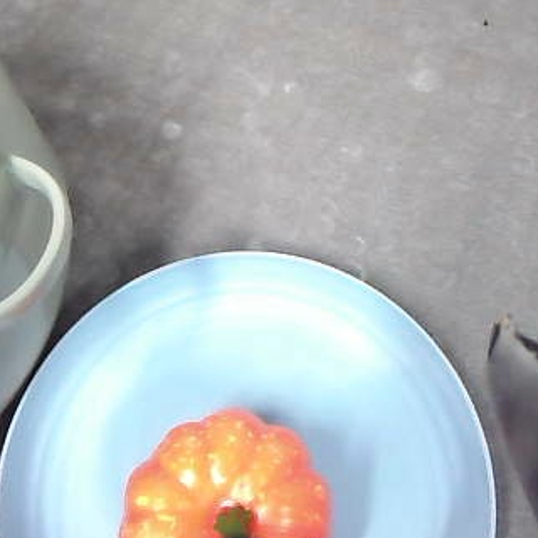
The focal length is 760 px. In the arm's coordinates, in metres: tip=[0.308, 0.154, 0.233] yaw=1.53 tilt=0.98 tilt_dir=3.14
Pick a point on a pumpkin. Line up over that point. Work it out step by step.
Pumpkin: pixel (224, 476)
Where the gripper would land: (247, 531)
Offset right in the picture ≈ -0.009 m
Offset up in the picture ≈ 0.019 m
Picture right, in the arm's axes = (cos(yaw), sin(yaw)) = (cos(1.53), sin(1.53)) = (0.041, 0.999)
Picture up, in the arm's axes = (-sin(yaw), cos(yaw)) = (-0.999, 0.041)
Move = offset right × picture right + offset up × picture up = -0.009 × (0.041, 0.999) + 0.019 × (-0.999, 0.041) = (-0.019, -0.008) m
Target = tip + move = (0.308, 0.154) + (-0.019, -0.008) = (0.289, 0.146) m
Distance to move = √((-0.019)² + (-0.008)²) = 0.021 m
Lined up before the move (within 0.02 m)? 0.021 ≥ 0.02, so no
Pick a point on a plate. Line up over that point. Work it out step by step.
Plate: pixel (231, 335)
Where the gripper would land: (247, 531)
Offset right in the picture ≈ -0.008 m
Offset up in the picture ≈ 0.097 m
Picture right, in the arm's axes = (cos(yaw), sin(yaw)) = (cos(1.53), sin(1.53)) = (0.041, 0.999)
Picture up, in the arm's axes = (-sin(yaw), cos(yaw)) = (-0.999, 0.041)
Move = offset right × picture right + offset up × picture up = -0.008 × (0.041, 0.999) + 0.097 × (-0.999, 0.041) = (-0.097, -0.004) m
Target = tip + move = (0.308, 0.154) + (-0.097, -0.004) = (0.211, 0.150) m
Distance to move = √((-0.097)² + (-0.004)²) = 0.097 m
Lined up before the move (within 0.02 m)? 0.097 ≥ 0.02, so no
